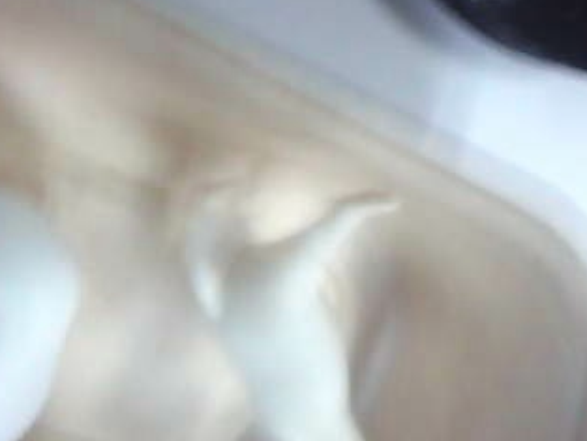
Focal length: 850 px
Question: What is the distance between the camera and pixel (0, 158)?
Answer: 5.7 inches, roughly.

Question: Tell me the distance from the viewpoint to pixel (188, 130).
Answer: Around 5.5 inches.

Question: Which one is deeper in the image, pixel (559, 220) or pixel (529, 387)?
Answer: My answer is pixel (559, 220).

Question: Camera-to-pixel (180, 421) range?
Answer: About 6.5 inches.

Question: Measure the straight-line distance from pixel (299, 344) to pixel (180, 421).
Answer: Somewhere around 1.3 inches.

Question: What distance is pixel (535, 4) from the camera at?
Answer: 6.2 inches from the camera.

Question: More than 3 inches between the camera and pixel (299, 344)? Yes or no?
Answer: Yes.

